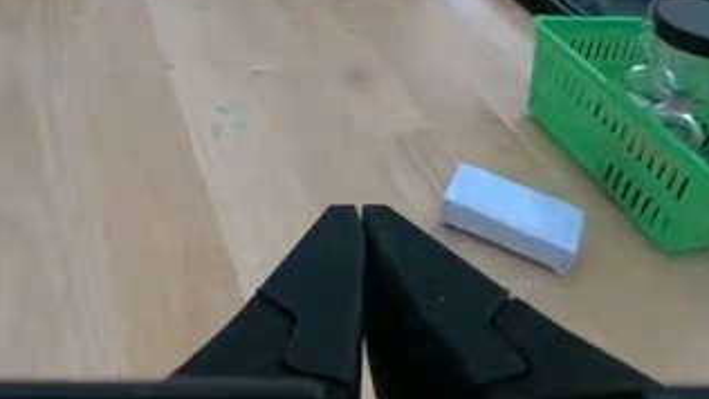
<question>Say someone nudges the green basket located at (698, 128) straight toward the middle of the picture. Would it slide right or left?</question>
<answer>left</answer>
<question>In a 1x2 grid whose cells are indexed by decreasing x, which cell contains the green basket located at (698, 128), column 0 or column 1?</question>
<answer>column 0</answer>
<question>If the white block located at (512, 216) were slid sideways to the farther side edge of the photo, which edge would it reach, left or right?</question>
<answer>left</answer>
